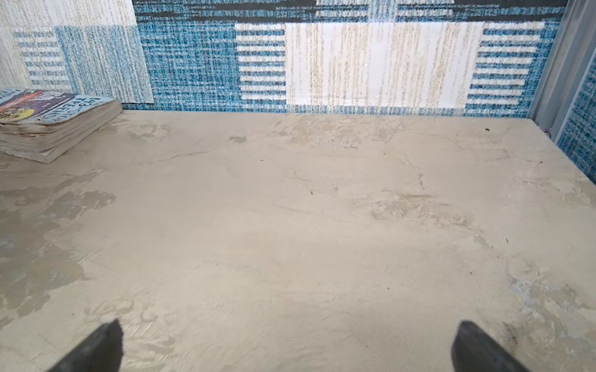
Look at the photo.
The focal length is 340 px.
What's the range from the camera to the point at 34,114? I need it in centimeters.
40.9 cm
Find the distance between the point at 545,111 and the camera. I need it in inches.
17.5 in
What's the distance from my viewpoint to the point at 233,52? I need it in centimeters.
46.5 cm
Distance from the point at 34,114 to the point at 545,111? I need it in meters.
0.655 m
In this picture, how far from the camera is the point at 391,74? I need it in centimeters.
46.6 cm
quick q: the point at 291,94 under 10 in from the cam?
no
